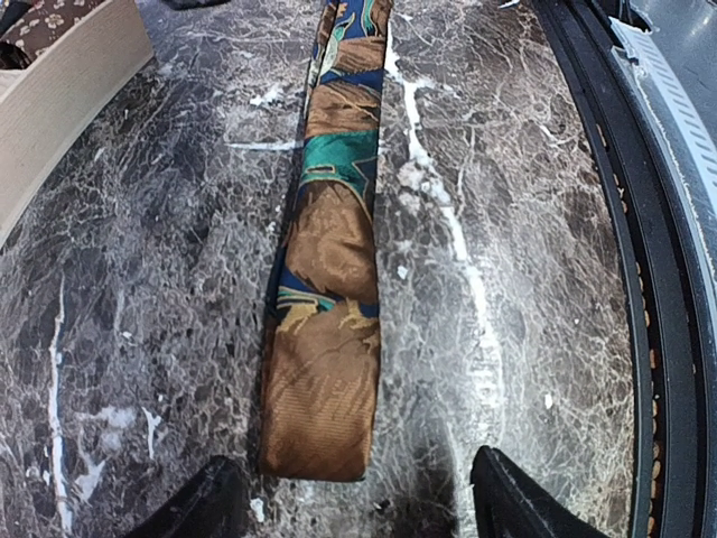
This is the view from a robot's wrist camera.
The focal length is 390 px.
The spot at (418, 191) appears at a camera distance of 154 mm.
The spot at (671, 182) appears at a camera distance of 161 mm.
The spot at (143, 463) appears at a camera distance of 109 mm.
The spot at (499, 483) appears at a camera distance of 73 mm.
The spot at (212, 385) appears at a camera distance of 121 mm.
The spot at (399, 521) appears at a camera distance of 103 mm.
